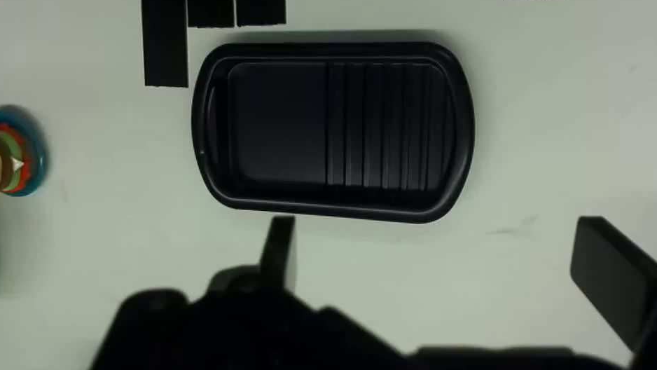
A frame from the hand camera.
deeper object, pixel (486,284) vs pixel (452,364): pixel (486,284)
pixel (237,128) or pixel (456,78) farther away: pixel (237,128)
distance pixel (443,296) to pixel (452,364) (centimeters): 41
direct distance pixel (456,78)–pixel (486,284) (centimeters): 19
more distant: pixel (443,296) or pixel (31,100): pixel (31,100)
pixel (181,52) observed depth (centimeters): 51
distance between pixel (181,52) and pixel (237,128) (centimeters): 9
